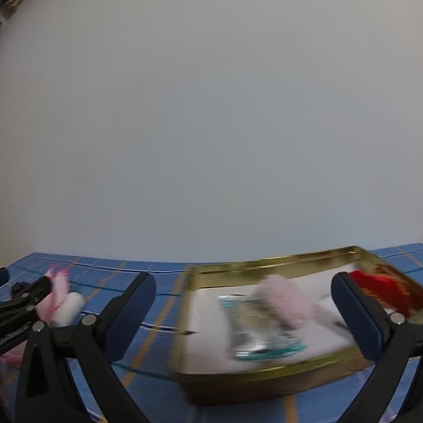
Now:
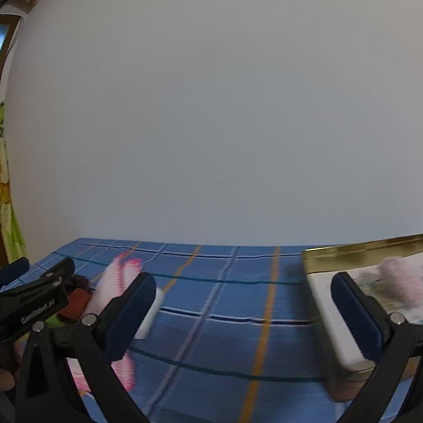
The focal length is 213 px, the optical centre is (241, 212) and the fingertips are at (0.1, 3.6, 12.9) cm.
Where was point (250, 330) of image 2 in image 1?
[140, 333]
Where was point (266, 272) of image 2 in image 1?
[170, 286]
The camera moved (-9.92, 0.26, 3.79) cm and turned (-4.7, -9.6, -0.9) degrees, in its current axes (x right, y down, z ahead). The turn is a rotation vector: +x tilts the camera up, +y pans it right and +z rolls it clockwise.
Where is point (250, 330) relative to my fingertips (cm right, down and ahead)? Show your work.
Same point in image 1: (140, 333)
Lens distortion: too large to triangulate
Estimated depth ≈ 20.5 cm
Right of the camera ≈ 1.0 cm
Down from the camera ≈ 12.8 cm
Offset = (right, down, depth) - fingertips = (1.0, 12.8, 20.5) - (0.1, 3.6, 12.9) = (0.9, 9.2, 7.6) cm
Between the fingers? no
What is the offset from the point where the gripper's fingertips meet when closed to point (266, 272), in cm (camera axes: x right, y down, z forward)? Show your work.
Same point in image 1: (170, 286)
Lens distortion: too large to triangulate
Estimated depth ≈ 31.1 cm
Right of the camera ≈ 3.7 cm
Down from the camera ≈ 9.1 cm
Offset = (right, down, depth) - fingertips = (3.7, 9.1, 31.1) - (0.1, 3.6, 12.9) = (3.6, 5.5, 18.2) cm
Between the fingers? no
